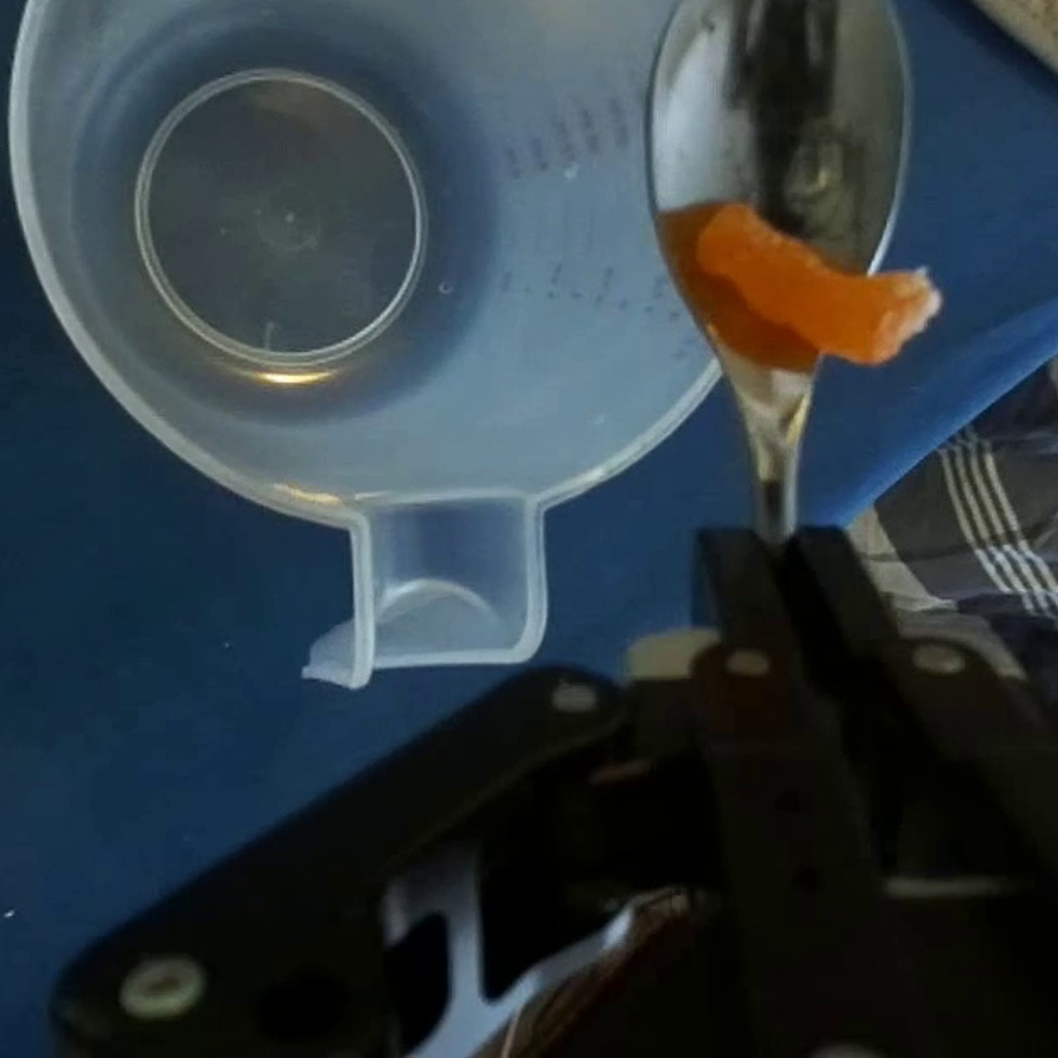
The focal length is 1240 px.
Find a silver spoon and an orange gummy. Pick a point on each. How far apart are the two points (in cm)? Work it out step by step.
Silver spoon: at (782, 53), depth ≈ 16.4 cm
Orange gummy: at (850, 315), depth ≈ 16.2 cm
Gap across the image ≈ 3.6 cm
Depth gap = 16.4 − 16.2 = 0.2 cm
Distance = √(gap across the image² + depth gap²) = √(3.6² + 0.2²) = 3.6 cm
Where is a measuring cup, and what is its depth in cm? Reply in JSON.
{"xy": [330, 70], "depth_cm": 31.4}
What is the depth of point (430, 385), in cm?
31.7
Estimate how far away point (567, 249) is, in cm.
29.9
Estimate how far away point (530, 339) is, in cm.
30.1
